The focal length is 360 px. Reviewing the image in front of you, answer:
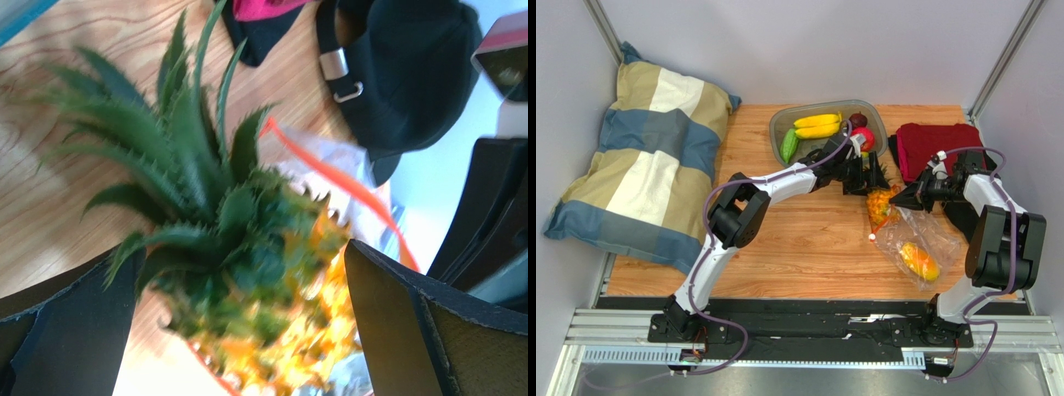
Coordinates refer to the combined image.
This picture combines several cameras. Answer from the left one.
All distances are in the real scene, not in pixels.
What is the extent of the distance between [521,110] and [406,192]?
1.398 feet

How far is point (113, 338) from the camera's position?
0.368ft

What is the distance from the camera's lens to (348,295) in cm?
15.4

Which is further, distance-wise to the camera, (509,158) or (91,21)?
(509,158)

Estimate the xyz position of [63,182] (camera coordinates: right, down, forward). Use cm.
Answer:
(-8.5, -0.6, 14.6)

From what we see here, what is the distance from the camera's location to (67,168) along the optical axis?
14.6 centimetres

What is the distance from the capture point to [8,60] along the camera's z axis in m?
0.12

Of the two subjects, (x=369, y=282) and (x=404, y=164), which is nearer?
(x=369, y=282)

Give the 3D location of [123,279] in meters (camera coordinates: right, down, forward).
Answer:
(-0.048, 0.028, 0.119)

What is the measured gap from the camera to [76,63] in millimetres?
143

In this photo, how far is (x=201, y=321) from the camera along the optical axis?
0.438 feet

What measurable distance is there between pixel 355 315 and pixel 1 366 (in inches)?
4.36

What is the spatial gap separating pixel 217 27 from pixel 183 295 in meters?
0.15

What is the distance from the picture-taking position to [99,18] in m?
0.15

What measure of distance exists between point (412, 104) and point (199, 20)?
218 mm

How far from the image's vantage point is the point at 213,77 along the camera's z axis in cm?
20.7

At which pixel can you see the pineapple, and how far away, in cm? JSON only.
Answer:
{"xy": [244, 264], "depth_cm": 12.9}

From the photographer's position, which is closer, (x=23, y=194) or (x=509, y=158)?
(x=23, y=194)
